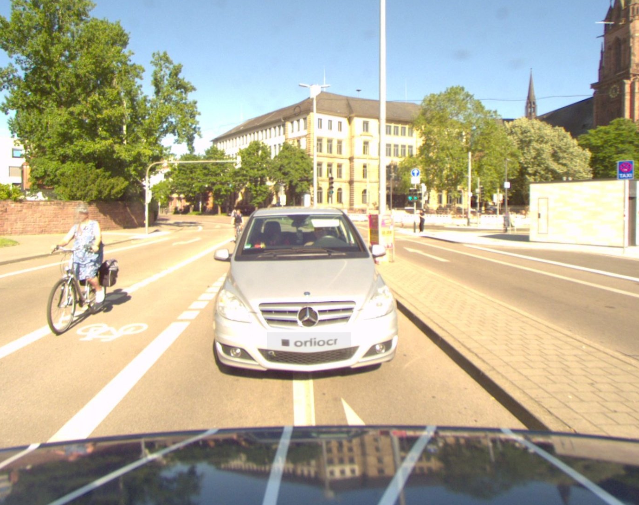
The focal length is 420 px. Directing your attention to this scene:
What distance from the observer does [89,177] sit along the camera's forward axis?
3006cm

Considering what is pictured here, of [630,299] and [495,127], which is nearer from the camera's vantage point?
[630,299]

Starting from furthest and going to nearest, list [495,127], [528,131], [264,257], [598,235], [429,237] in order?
[528,131], [495,127], [429,237], [598,235], [264,257]

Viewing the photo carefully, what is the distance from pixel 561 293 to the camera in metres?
8.93

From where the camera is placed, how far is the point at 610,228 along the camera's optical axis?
1837 cm

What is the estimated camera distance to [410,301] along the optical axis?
7217mm

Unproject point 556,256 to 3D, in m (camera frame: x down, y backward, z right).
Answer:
(0.07, -15.73, 8.33)

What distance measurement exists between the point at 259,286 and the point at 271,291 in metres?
0.18

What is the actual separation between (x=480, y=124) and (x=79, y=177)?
174 ft

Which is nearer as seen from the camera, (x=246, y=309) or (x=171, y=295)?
(x=246, y=309)

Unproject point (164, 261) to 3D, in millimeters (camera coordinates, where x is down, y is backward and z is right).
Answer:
(286, -14492, -5440)

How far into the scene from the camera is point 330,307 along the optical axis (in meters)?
3.74

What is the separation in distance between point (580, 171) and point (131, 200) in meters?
67.3

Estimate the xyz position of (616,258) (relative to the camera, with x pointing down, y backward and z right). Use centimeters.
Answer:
(13, -1496, 983)

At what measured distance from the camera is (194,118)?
1305 inches

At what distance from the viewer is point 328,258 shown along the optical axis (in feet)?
16.2

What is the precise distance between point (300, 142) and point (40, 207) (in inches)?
2215

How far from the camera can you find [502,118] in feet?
211

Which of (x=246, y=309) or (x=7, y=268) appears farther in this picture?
(x=7, y=268)

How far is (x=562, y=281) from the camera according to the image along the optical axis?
10.6 meters

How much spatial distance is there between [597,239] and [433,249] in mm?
7120

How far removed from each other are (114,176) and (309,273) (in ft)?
104

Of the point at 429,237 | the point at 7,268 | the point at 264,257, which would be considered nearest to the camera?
the point at 264,257
